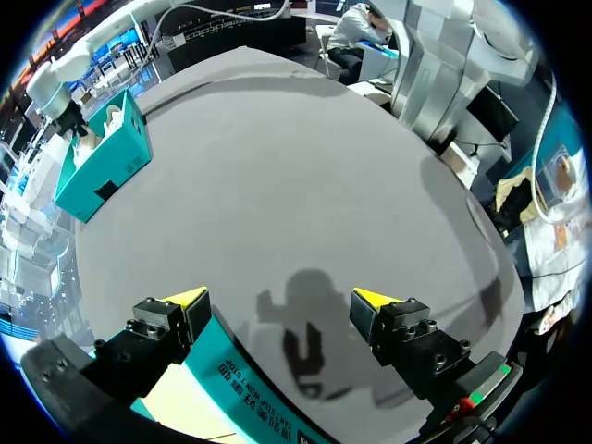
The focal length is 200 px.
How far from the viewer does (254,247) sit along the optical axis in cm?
30.9

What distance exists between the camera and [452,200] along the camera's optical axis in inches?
13.18

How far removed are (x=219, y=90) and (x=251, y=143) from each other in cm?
32.4

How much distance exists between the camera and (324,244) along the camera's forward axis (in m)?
0.308

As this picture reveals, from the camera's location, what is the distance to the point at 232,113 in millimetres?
448

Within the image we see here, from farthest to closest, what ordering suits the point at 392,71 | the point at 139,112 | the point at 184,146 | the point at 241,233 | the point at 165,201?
1. the point at 392,71
2. the point at 139,112
3. the point at 184,146
4. the point at 165,201
5. the point at 241,233

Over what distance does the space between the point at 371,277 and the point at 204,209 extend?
0.312 meters

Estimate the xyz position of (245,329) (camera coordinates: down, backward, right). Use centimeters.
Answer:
(16.3, -25.8, -6.7)

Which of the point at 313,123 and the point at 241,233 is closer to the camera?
the point at 241,233

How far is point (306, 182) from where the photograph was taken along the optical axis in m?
0.354

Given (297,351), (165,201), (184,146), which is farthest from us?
(184,146)

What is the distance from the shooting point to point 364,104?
45.8 centimetres

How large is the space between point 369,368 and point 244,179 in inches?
15.73

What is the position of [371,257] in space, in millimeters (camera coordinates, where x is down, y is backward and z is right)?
(59, -297, 133)

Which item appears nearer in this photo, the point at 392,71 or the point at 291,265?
the point at 291,265

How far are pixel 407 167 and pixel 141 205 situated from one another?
60.1 centimetres

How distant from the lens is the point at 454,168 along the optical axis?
64.9cm

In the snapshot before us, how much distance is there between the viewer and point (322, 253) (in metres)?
0.303

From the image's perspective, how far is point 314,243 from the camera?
310 mm

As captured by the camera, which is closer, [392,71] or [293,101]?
[293,101]

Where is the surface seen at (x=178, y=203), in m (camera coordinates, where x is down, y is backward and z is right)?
(-0.035, -0.344, -0.222)

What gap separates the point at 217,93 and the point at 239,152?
12.24 inches

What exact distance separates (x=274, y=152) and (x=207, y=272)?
265mm
